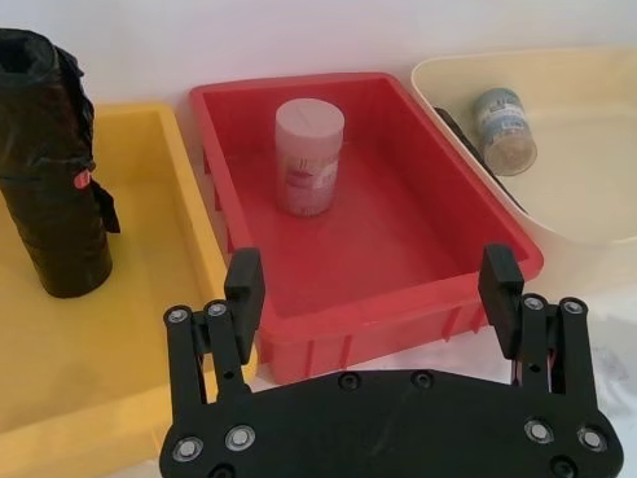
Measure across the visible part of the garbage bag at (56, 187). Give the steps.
Real size ≈ 16.1 cm
Endpoints: (6, 28), (89, 290)
Size in pixels = √((89 - 6)² + (290 - 28)²) = 275 px
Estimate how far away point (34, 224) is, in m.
0.28
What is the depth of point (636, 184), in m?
0.51
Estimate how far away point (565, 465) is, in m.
0.10
